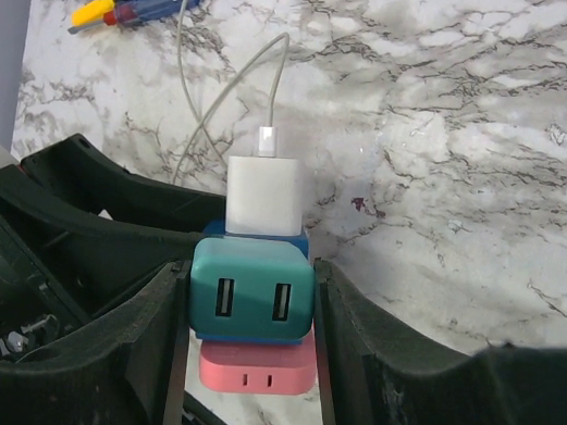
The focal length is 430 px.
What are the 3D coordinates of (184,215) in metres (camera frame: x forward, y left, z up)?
(0.274, 0.064, -0.002)

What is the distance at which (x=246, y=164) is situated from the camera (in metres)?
0.224

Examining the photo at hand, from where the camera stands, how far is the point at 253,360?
16.3cm

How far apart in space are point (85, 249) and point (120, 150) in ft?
0.850

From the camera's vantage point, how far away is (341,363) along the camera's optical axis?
0.097 meters

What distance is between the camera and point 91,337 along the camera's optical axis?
0.268 feet

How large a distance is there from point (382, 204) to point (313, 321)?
0.491ft

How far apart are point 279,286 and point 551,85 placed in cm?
18.8

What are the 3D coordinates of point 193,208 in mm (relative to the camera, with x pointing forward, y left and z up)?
(273, 58, 3)

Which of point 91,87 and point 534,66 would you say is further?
point 91,87

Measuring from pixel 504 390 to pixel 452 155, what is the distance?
0.235 m

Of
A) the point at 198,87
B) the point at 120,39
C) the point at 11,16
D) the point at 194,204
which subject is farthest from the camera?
the point at 11,16

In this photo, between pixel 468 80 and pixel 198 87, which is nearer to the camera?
pixel 468 80

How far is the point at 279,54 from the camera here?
1.047ft

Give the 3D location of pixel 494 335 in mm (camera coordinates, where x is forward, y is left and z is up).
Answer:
(236, -117, -68)

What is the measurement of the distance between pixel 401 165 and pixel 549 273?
10.0 cm

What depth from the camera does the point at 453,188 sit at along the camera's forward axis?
0.249 meters

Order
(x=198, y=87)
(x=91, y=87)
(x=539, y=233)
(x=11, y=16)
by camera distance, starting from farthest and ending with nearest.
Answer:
(x=11, y=16)
(x=91, y=87)
(x=198, y=87)
(x=539, y=233)

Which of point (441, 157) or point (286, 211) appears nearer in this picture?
point (286, 211)

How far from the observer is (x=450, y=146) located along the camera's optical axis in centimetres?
25.0

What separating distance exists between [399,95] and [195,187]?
0.188m

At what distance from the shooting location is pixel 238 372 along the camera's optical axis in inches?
6.32

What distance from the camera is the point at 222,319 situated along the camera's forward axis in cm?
13.0
